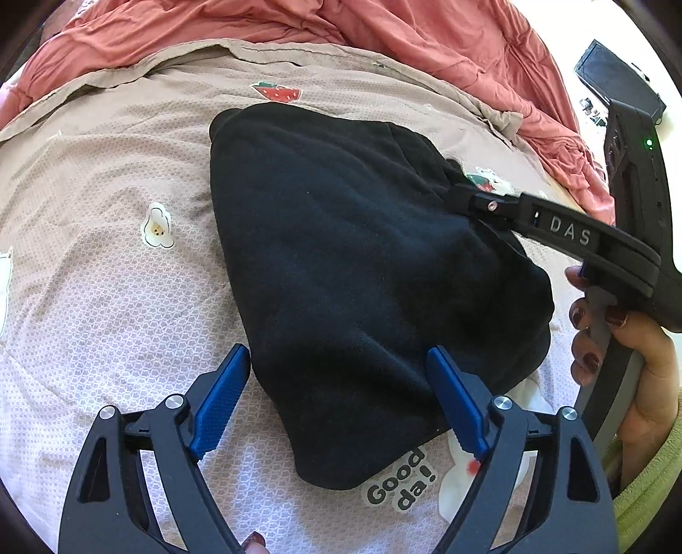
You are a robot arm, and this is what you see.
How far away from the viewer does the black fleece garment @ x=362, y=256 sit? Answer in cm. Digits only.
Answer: 12.0
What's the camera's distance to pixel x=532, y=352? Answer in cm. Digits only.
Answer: 13.7
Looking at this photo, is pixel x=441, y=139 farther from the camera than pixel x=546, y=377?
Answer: yes
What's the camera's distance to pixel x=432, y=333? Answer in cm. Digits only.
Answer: 11.8
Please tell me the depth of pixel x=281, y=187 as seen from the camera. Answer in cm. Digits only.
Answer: 12.9
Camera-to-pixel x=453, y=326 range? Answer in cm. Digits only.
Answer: 12.1
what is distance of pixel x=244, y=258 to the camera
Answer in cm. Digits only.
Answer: 11.5
